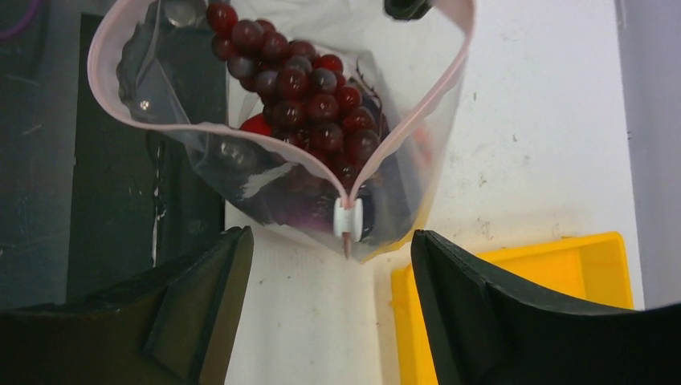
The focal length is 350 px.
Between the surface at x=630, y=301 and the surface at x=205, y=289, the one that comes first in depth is the surface at x=205, y=289.
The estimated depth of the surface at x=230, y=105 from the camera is 0.378 m.
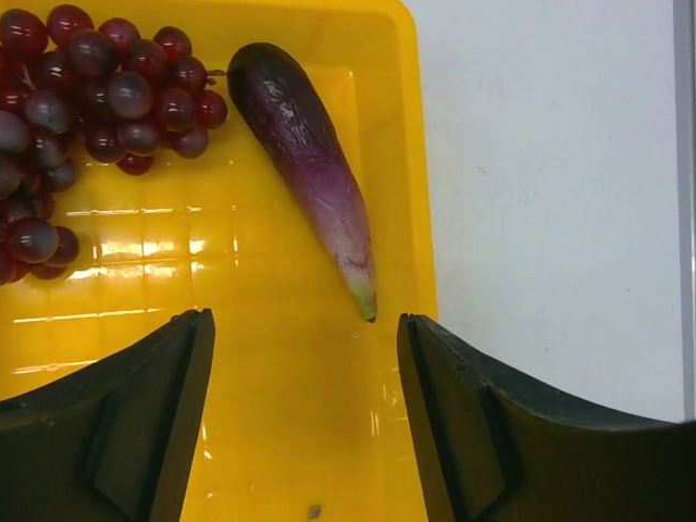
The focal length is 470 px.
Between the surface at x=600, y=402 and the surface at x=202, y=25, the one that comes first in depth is the surface at x=202, y=25.
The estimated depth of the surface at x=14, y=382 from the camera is 0.236 m.
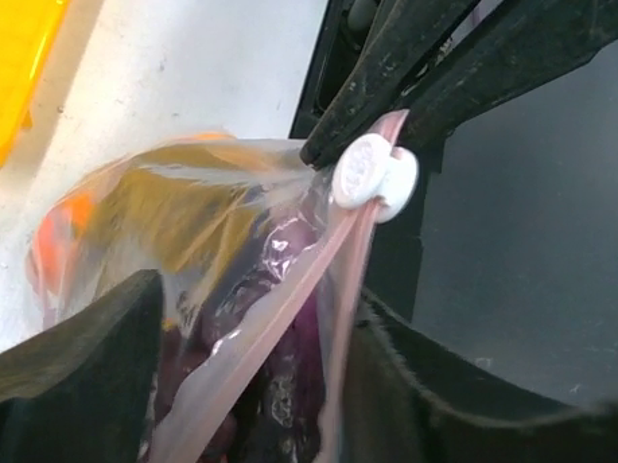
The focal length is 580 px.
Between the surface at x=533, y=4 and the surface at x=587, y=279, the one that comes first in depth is the surface at x=533, y=4.
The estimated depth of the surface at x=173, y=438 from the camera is 0.130 m.
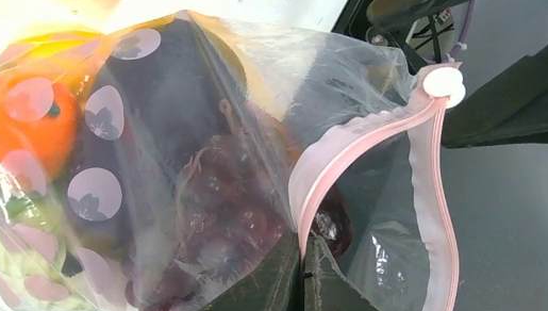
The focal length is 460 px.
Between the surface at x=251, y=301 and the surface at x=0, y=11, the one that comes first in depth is the surface at x=251, y=301.
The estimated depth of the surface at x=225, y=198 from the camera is 0.200 m.
